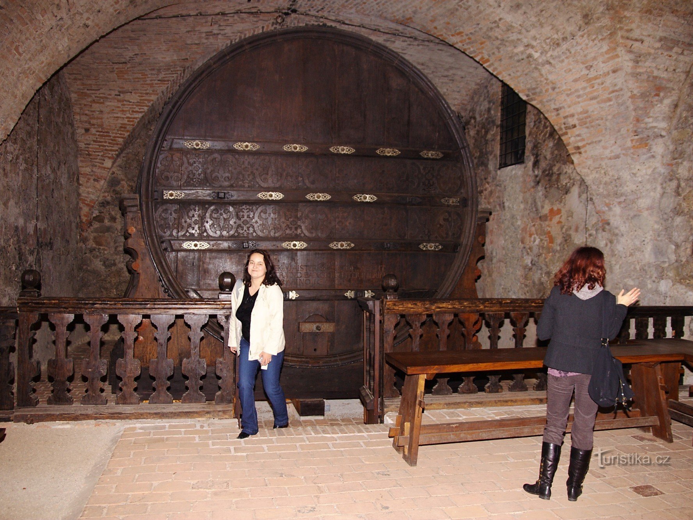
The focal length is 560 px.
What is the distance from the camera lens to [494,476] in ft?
9.63

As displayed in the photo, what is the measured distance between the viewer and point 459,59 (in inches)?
263

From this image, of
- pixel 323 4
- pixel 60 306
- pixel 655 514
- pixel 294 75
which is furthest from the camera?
pixel 323 4

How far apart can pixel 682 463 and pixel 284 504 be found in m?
2.29

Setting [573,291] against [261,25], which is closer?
[573,291]

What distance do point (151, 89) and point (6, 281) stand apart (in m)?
2.80

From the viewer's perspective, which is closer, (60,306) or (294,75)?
(60,306)

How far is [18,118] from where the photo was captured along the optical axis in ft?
14.9

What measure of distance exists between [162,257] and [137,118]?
3274 mm

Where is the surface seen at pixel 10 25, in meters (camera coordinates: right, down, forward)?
(-2.27, -1.59, 3.82)

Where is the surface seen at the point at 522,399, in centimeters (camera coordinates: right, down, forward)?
(129, 103, 409)

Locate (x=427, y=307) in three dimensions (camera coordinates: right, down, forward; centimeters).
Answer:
(57, 34, 393)

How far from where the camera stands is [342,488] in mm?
2743

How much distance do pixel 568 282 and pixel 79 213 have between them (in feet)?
20.2

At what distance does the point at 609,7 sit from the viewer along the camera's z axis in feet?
14.1

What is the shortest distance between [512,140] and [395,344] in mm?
3247

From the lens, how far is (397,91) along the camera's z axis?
15.0ft

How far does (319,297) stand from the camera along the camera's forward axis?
14.4ft

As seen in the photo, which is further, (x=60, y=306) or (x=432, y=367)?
(x=60, y=306)

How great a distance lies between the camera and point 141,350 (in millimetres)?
4201

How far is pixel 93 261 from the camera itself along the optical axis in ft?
23.5

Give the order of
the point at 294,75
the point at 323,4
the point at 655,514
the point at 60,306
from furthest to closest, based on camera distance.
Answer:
1. the point at 323,4
2. the point at 294,75
3. the point at 60,306
4. the point at 655,514

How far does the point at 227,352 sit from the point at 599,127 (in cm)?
374
